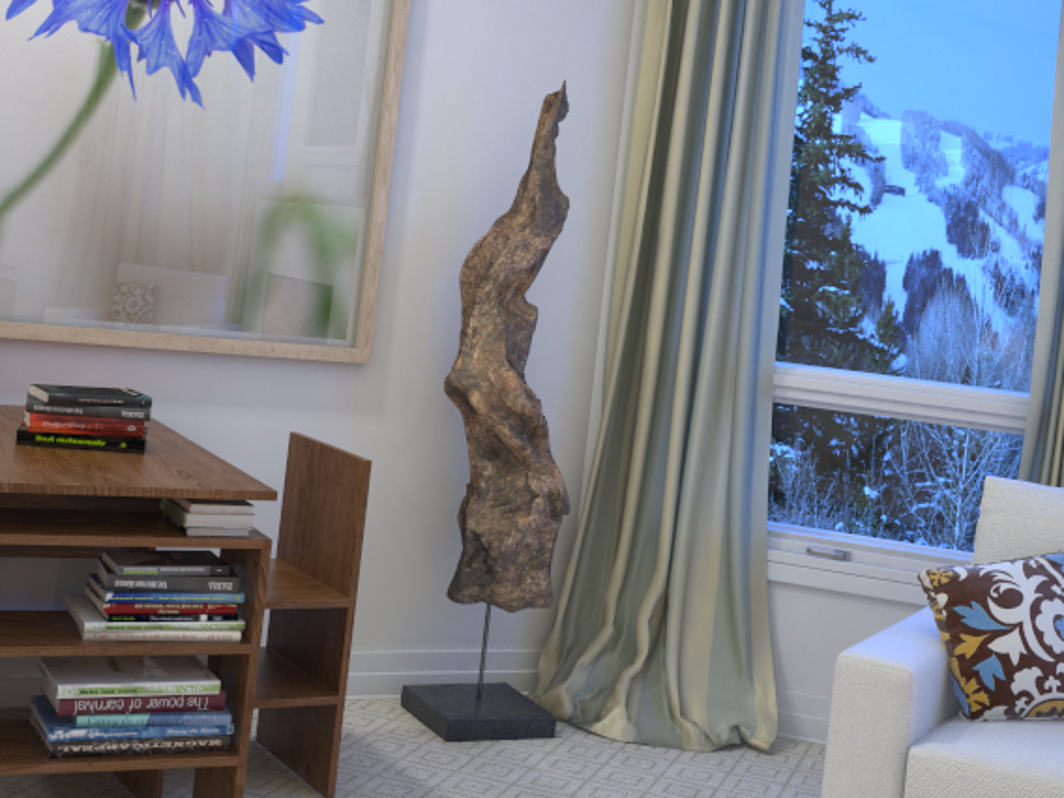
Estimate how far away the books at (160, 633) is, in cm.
262.6
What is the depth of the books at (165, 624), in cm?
262.9
